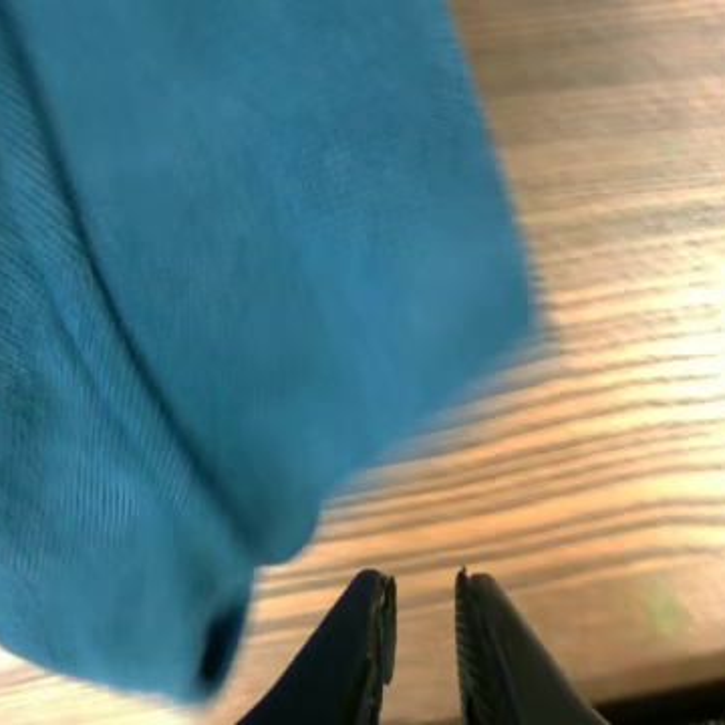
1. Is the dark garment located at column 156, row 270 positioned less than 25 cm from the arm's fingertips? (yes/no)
yes
